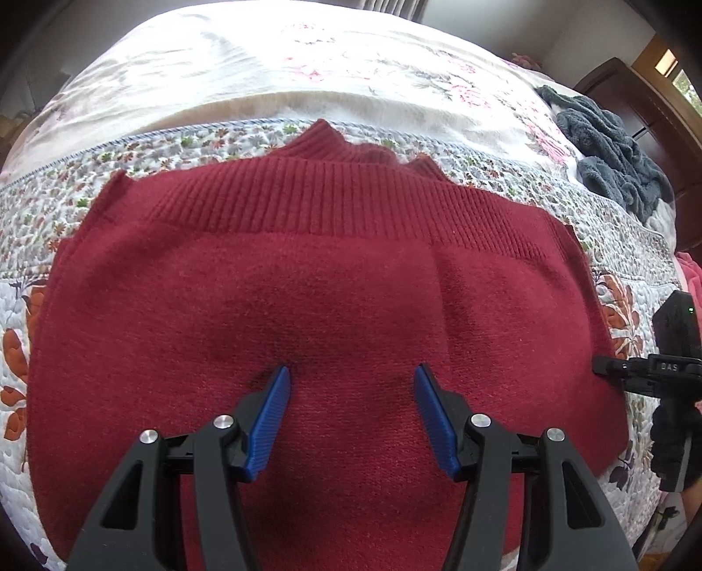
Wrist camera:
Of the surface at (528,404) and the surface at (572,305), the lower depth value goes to the surface at (528,404).
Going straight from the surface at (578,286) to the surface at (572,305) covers 4.0 cm.
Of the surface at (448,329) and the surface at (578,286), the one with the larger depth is the surface at (578,286).
